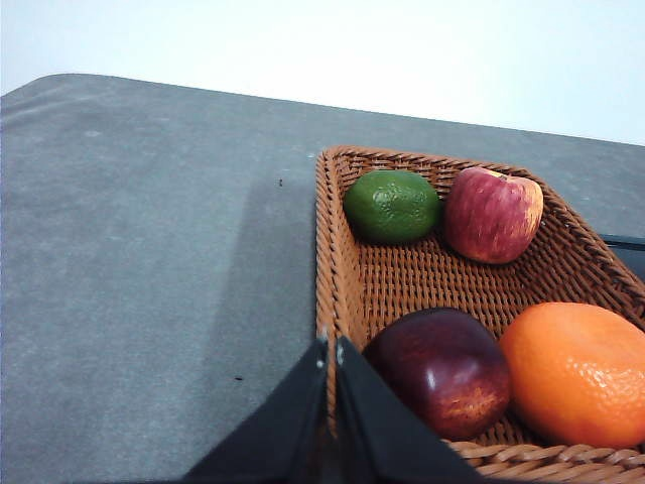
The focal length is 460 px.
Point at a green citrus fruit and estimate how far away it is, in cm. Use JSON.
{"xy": [392, 207], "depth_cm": 34.3}
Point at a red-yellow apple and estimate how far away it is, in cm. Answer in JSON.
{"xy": [493, 214], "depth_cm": 33.1}
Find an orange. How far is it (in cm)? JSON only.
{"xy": [579, 372], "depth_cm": 20.6}
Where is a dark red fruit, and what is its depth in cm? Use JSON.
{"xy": [443, 370], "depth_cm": 19.4}
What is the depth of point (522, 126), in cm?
74.8
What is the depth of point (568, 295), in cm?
31.3
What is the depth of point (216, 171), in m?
0.470
